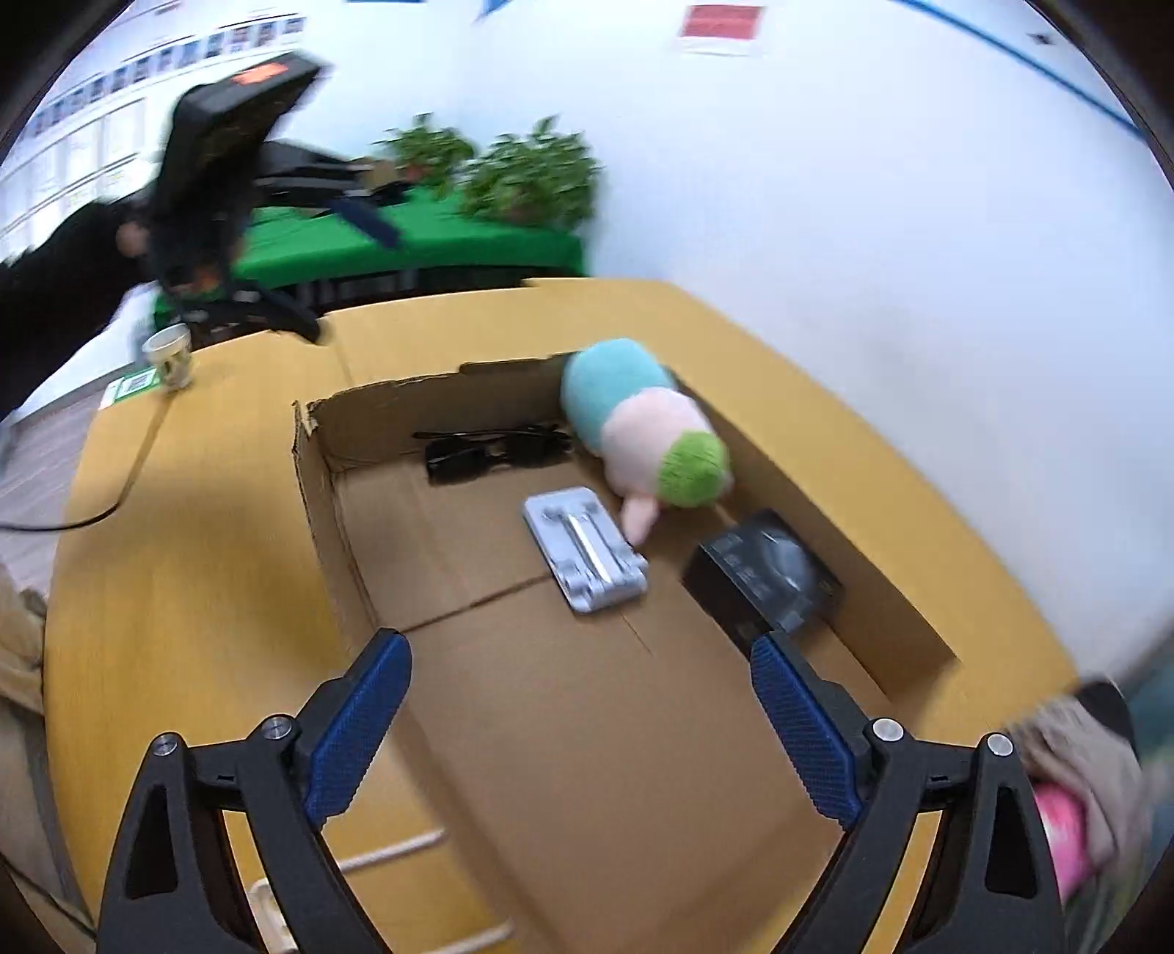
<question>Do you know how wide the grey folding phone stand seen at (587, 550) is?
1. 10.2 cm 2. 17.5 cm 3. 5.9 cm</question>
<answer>3. 5.9 cm</answer>
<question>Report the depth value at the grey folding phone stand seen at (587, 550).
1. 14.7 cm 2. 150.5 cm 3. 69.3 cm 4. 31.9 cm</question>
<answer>4. 31.9 cm</answer>
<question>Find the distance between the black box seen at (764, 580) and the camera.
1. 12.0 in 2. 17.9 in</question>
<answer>1. 12.0 in</answer>
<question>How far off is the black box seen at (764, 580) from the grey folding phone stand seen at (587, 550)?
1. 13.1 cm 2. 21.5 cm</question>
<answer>1. 13.1 cm</answer>
